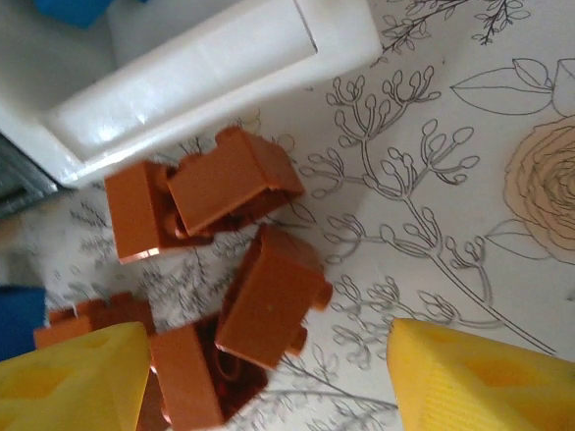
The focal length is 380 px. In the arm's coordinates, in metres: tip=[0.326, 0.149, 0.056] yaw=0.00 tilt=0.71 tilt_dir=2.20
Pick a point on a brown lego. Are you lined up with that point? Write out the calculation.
Brown lego: pixel (279, 283)
Spot straight below the gripper: (289, 329)
Offset right in the picture ≈ -0.001 m
Offset up in the picture ≈ 0.013 m
Picture right, in the arm's axes = (cos(yaw), sin(yaw)) = (cos(0.00), sin(0.00)) = (1.000, 0.000)
Picture up, in the arm's axes = (-sin(yaw), cos(yaw)) = (0.000, 1.000)
Move = offset right × picture right + offset up × picture up = -0.001 × (1.000, 0.000) + 0.013 × (0.000, 1.000) = (-0.001, 0.013) m
Target = tip + move = (0.326, 0.149) + (-0.001, 0.013) = (0.325, 0.162) m
Length of the move = √((-0.001)² + 0.013²) = 0.013 m
Lined up (within 0.02 m)? 0.013 < 0.02, so yes
